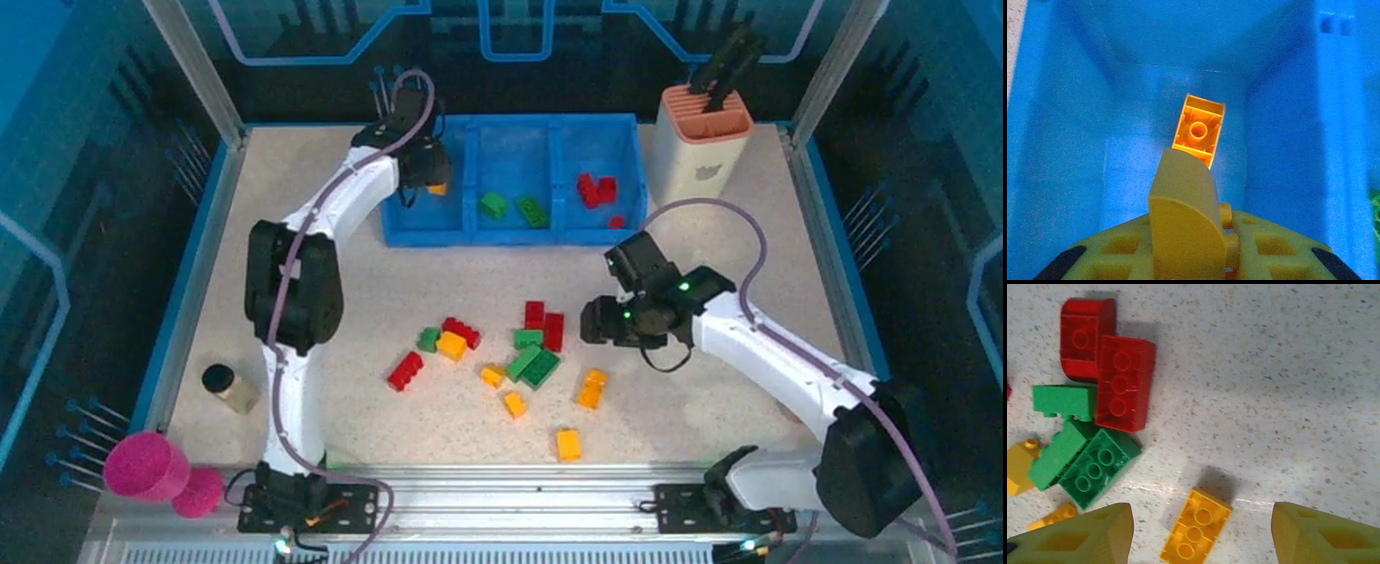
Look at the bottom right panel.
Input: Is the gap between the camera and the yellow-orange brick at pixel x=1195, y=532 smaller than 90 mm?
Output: no
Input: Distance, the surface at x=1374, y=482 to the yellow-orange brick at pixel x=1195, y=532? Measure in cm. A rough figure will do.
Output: The surface at x=1374, y=482 and the yellow-orange brick at pixel x=1195, y=532 are 12 cm apart.
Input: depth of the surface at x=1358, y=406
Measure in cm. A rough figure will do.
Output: The surface at x=1358, y=406 is at a depth of 16 cm.
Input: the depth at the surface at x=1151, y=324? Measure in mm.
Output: From the viewpoint of this photo, the surface at x=1151, y=324 is 187 mm away.
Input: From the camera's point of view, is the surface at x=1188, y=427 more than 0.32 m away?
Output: no
